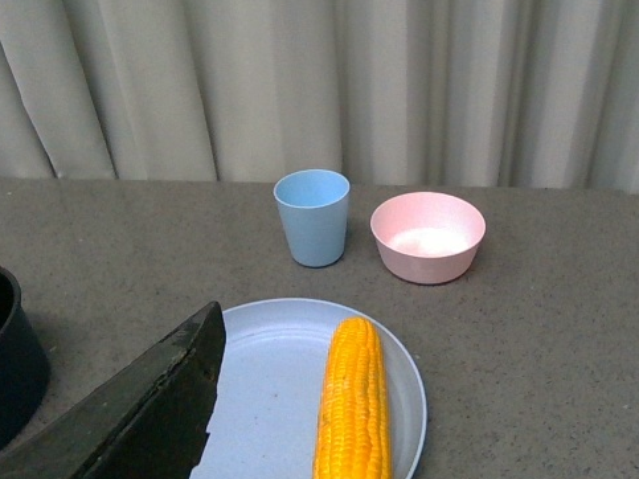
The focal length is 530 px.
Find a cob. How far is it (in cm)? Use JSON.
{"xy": [352, 465], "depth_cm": 30.9}
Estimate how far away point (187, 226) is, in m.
0.621
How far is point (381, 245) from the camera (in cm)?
52.7
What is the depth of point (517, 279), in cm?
53.4
